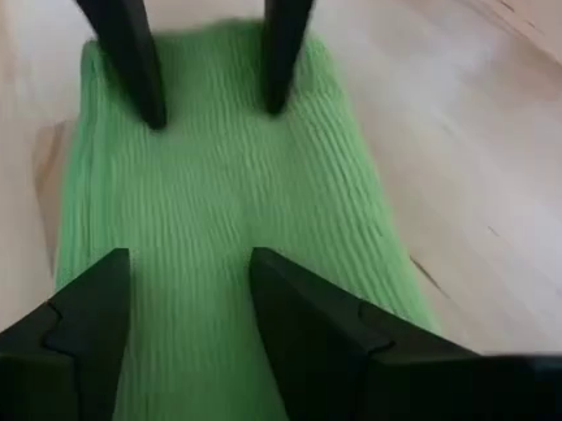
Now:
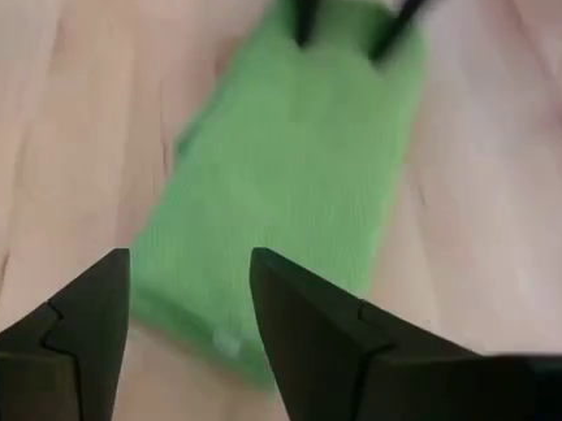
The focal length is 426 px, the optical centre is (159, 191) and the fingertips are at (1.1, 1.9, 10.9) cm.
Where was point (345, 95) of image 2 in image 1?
[250, 164]
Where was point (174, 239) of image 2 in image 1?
out of view
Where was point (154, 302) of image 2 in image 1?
out of view
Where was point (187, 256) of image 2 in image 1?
out of view
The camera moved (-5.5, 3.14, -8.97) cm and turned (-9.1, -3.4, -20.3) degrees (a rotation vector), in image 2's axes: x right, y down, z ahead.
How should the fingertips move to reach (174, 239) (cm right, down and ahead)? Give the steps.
Same point in image 1: out of view, so can't triangulate
Estimated depth ≈ 16.5 cm
Right of the camera = (x - centre x) * depth / focal length = (174 - 159) * 16.5 / 426 = 0.6 cm
Down from the camera = (y - centre y) * depth / focal length = (239 - 191) * 16.5 / 426 = 1.9 cm
From the fingertips = (right, down, depth) - fingertips = (0.6, 1.9, 16.5) - (1.1, 1.9, 10.9) = (-0.5, 0.0, 5.6) cm
Would the fingertips close on that exact spot? no
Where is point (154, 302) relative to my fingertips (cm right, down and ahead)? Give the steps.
Same point in image 1: out of view, so can't triangulate
Estimated depth ≈ 16.1 cm
Right of the camera = (x - centre x) * depth / focal length = (154 - 159) * 16.1 / 426 = -0.2 cm
Down from the camera = (y - centre y) * depth / focal length = (302 - 191) * 16.1 / 426 = 4.2 cm
From the fingertips = (right, down, depth) - fingertips = (-0.2, 4.2, 16.1) - (1.1, 1.9, 10.9) = (-1.3, 2.3, 5.2) cm
Would the fingertips close on that exact spot? no
